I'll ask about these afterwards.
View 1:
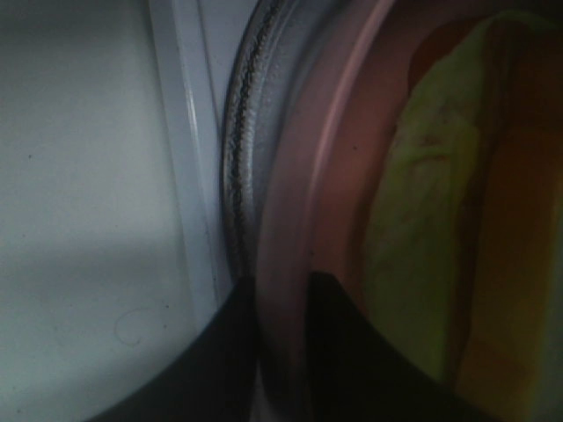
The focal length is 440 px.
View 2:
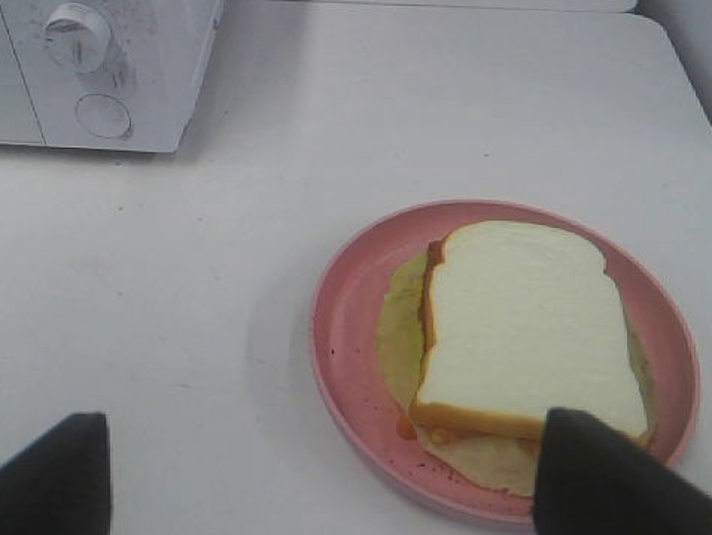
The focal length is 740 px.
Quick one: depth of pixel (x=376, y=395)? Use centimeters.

That's 40.4 cm.

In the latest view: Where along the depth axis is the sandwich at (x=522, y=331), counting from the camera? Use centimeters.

38.2 cm or so.

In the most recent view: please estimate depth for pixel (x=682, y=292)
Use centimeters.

Approximately 47.6 cm.

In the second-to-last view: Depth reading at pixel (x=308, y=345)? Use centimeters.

10.0 cm from the camera.

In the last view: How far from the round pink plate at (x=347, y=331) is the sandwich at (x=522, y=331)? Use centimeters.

I'd say 10.2 cm.

